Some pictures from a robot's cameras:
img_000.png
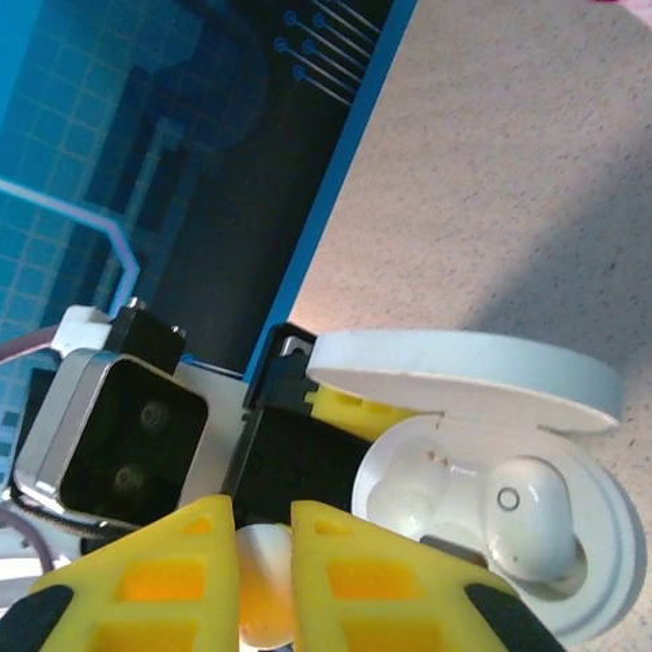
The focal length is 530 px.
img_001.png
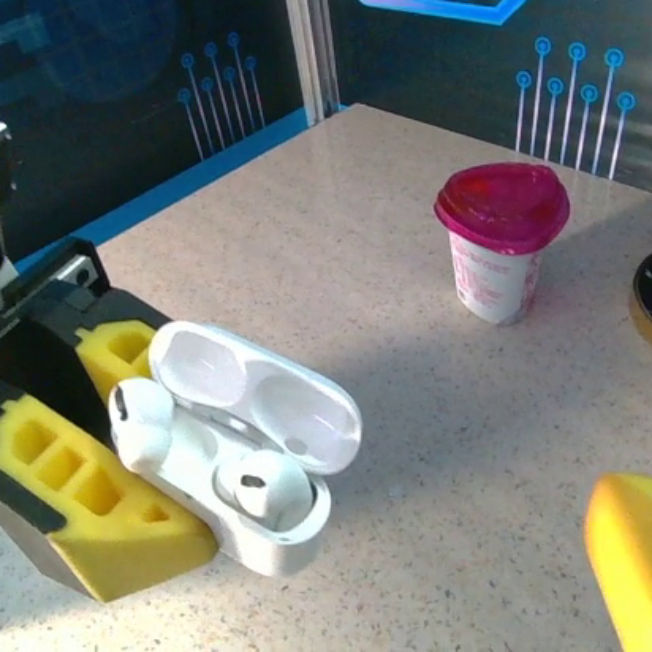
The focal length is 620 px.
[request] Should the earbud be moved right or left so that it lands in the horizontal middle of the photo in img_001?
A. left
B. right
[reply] B.
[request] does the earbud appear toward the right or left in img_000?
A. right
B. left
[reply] A.
